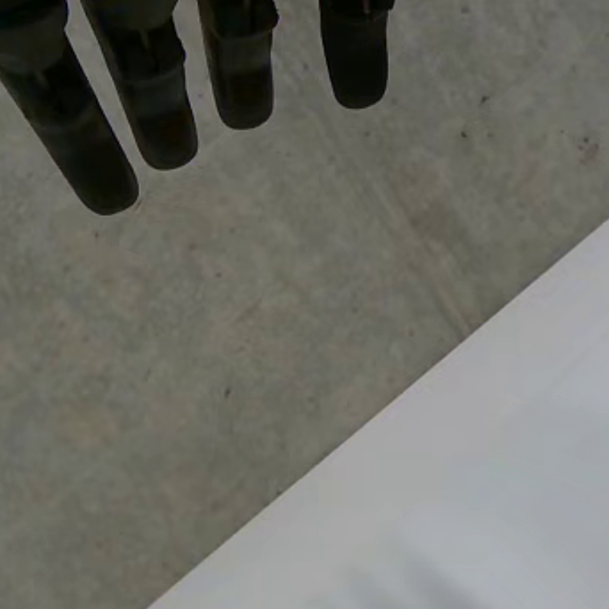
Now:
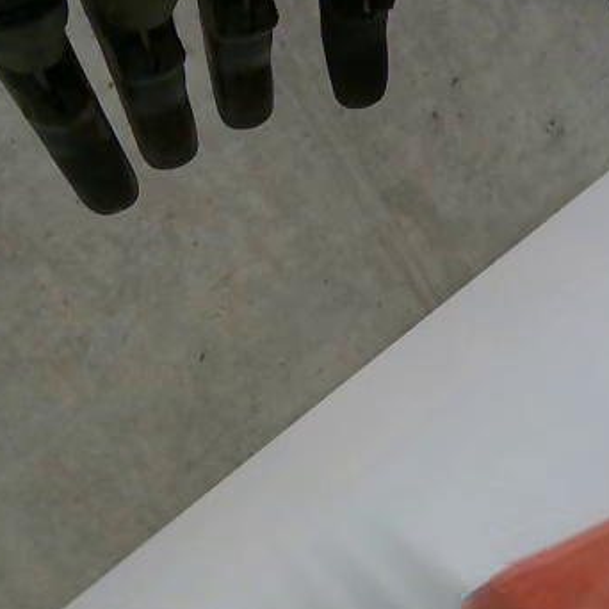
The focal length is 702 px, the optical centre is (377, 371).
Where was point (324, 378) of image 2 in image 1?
[355, 411]
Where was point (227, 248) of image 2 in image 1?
[251, 279]
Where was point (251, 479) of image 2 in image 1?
[281, 521]
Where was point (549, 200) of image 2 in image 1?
[584, 220]
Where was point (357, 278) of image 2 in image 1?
[386, 306]
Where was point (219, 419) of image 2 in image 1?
[246, 457]
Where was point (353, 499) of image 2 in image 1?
[392, 546]
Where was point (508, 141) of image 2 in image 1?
[540, 160]
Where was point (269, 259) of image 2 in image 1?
[295, 288]
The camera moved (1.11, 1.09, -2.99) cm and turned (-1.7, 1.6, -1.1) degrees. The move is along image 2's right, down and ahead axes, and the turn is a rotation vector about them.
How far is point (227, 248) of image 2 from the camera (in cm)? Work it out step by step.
Match in image 1: (251, 279)
Lens distortion: small
Without the rotation = (251, 279) rotated by (1.7, -1.6, 1.1) degrees = (232, 255)
Shift in y = 255 − 248 = 7 px, too small to triangulate
Depth by eye ≈ 60.2 cm
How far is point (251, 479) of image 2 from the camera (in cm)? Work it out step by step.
Match in image 1: (281, 521)
Lens distortion: small
Without the rotation = (281, 521) rotated by (1.7, -1.6, 1.1) degrees = (259, 498)
Shift in y = 498 − 479 = 19 px
Pixels from centre = 498 − 371 = 127 px
Depth = (focal length × move down − pixels from centre × move ahead) / shift = (702 × 1.09 − 127 × (-2.99)) / 19 = (765.18 − (-379.73)) / 19 = 1144.91 / 19 = 60.3 cm
